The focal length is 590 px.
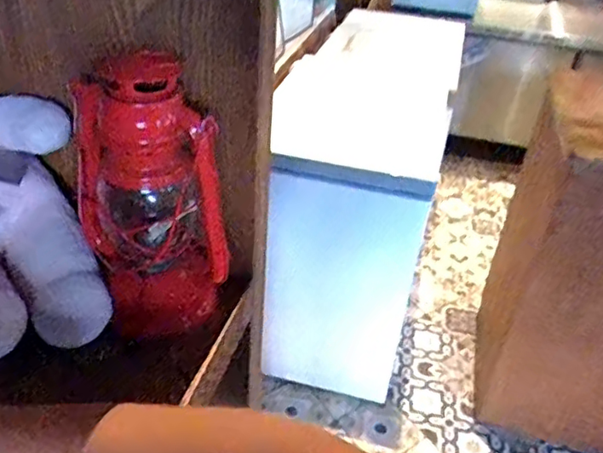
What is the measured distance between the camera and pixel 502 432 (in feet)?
5.549

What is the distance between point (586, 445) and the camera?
1.654 meters

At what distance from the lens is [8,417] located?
0.341 m

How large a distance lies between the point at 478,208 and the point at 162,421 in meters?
2.593

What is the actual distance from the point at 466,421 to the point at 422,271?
0.722 m

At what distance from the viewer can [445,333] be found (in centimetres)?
200.1

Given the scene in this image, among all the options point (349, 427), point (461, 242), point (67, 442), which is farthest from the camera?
point (461, 242)

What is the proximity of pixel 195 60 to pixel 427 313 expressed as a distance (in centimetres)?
173.2

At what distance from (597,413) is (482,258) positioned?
871mm

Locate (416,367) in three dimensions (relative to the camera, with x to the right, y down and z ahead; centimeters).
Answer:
(37.2, 45.8, 191.1)

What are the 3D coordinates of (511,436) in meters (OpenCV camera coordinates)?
(0.600, 0.600, 1.681)

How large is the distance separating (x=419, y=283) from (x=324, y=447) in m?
1.980

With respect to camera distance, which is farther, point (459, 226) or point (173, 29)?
point (459, 226)

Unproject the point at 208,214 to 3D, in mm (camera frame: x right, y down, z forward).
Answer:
(-76, -10, 479)

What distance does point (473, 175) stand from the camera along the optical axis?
111.36 inches

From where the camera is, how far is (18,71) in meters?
0.531

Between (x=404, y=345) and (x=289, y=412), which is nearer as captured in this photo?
(x=289, y=412)

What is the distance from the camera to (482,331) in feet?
6.474

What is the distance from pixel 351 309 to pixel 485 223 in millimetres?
1067

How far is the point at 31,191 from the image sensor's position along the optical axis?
51.1cm

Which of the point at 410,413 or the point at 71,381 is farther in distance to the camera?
the point at 410,413

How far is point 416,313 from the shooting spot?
205.8cm

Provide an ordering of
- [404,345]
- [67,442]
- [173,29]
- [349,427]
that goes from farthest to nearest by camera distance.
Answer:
[404,345]
[349,427]
[173,29]
[67,442]
